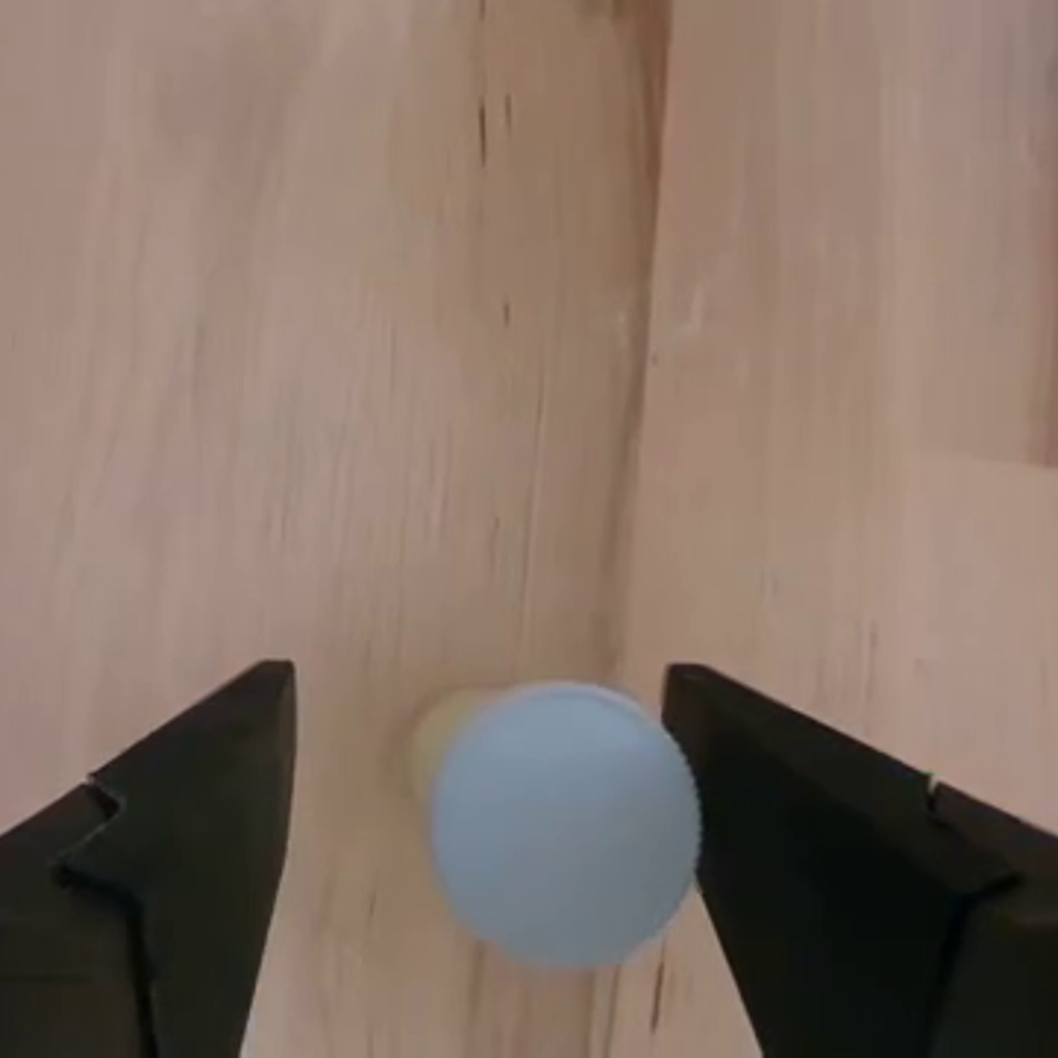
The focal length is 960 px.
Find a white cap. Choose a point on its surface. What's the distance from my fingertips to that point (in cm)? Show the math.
Where the fingertips would meet: pixel (493, 697), depth ≈ 10.9 cm
White cap: pixel (562, 806), depth ≈ 8.6 cm
Ahead = object depth - fingertip depth = 8.6 - 10.9 = -2.3 cm
Right of the fingertips ≈ 0.4 cm
Down from the fingertips ≈ 0.6 cm
Total distance = √(ahead² + right² + down²) = √((-2.3)² + 0.4² + 0.6²) = 2.4 cm
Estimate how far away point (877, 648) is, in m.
0.15
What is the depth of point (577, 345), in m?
0.16
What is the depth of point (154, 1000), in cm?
6.2
